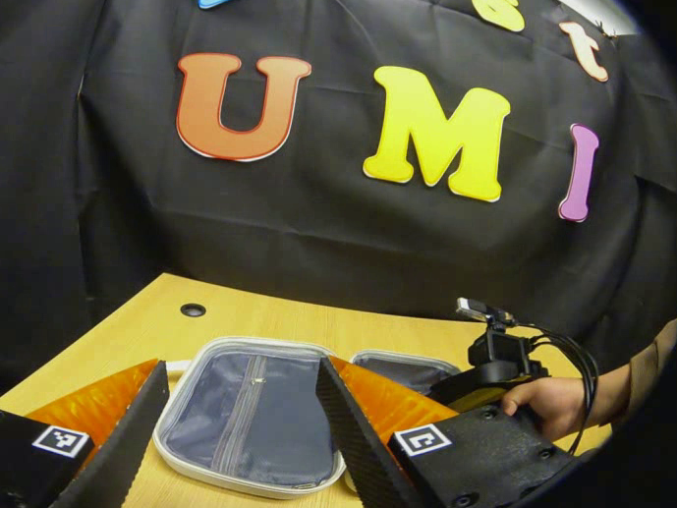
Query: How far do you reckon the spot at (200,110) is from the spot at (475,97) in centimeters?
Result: 65.0 cm.
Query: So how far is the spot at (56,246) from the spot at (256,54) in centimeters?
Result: 73.1 cm.
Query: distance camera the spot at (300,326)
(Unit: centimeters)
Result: 64.4 cm.
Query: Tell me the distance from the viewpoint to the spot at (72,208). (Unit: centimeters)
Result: 56.5 cm.
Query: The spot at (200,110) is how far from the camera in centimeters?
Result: 59.1 cm.
